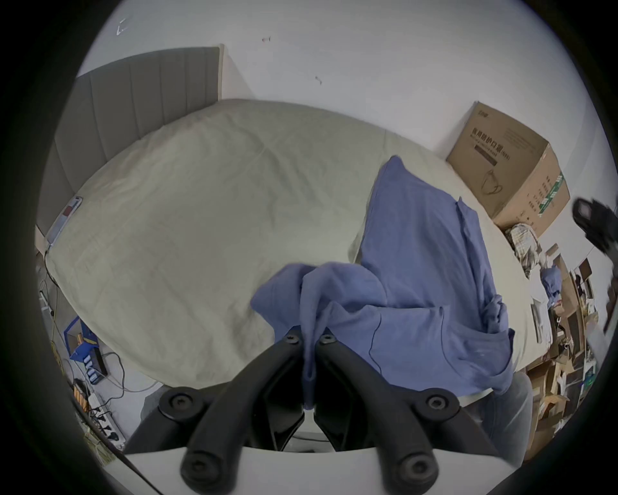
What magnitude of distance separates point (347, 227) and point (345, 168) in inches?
7.73

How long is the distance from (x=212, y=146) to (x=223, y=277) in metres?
0.361

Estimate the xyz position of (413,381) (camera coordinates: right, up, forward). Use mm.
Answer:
(117, -150, 147)

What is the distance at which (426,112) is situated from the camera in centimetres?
72.3

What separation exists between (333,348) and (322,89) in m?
1.147

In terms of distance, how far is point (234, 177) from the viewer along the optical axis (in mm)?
302

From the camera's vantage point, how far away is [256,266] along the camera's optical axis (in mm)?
210

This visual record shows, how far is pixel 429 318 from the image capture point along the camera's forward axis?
0.640ft

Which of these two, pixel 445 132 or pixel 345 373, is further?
pixel 445 132

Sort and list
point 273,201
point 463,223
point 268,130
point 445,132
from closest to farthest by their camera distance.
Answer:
1. point 273,201
2. point 463,223
3. point 268,130
4. point 445,132

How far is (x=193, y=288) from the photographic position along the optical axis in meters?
0.176

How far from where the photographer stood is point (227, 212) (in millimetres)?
249

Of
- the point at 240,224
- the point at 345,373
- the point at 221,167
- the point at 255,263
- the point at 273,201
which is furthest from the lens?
the point at 221,167

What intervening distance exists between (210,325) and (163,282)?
0.270 ft

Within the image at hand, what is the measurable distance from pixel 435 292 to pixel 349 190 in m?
0.241

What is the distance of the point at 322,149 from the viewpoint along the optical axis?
0.440 metres

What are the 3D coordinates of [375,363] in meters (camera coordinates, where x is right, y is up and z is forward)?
(0.070, -0.122, 0.160)

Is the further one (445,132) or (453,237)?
(445,132)

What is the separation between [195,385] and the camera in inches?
4.68

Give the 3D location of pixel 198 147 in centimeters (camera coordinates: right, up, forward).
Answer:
(-28.1, 25.5, 35.9)

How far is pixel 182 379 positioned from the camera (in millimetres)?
118

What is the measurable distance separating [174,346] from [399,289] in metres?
0.275

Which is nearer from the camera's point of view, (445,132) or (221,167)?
(221,167)
